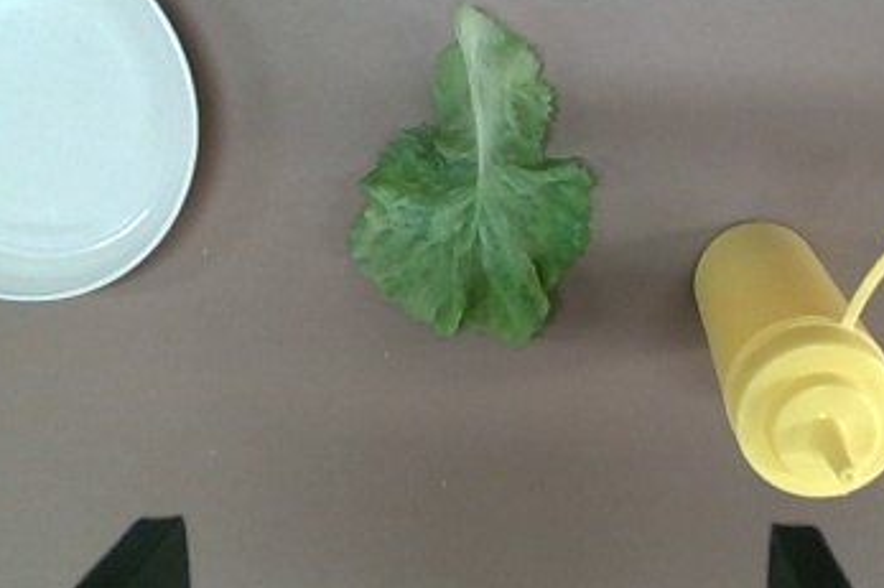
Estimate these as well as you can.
Using a heat-style depth colormap where near is light and far is dark, would the yellow squeeze bottle seen at x=811, y=388 or the leaf be the lighter patch? Answer the yellow squeeze bottle seen at x=811, y=388 or the leaf. Format: JSON
=> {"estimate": "the yellow squeeze bottle"}
Is pulling the yellow squeeze bottle seen at x=811, y=388 to the right in the photo a way to move it away from the leaf? Format: JSON
=> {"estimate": "yes"}
Would a sideways shift to the camera's left take the gripper toward or away from the yellow squeeze bottle seen at x=811, y=388? Format: JSON
=> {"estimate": "away from"}
Suppose a sound pulse were emitted from the camera. Which would it hit later, the leaf or the yellow squeeze bottle seen at x=811, y=388? Format: JSON
=> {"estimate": "the leaf"}
